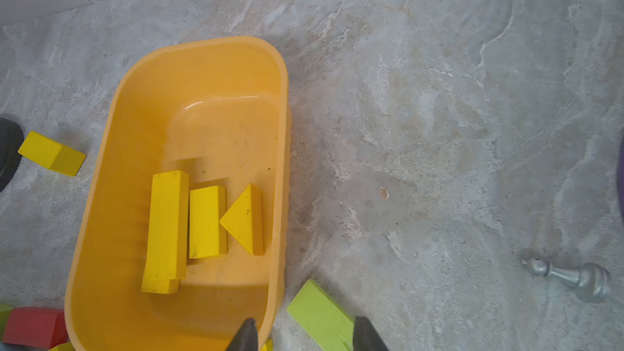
Prompt: As the camera sees it, on which side, left or right, is the silver chess pawn free to be touched without a sideways swipe also catching the lime-green block seen at <319, 315>?
Response: right

Prompt: To line the lime-green block seen at <319, 315> up vertically with the silver chess pawn in the picture, must the lime-green block seen at <319, 315> slide to the right?
Response: yes

Prompt: Which side border of the image, right or left, has less space between it and the orange tub seen at <200, 115>?
Response: left

Prompt: For a person standing where the camera is and facing the same way, which hand, right or left, is nearer to the orange tub seen at <200, 115>?
Response: left

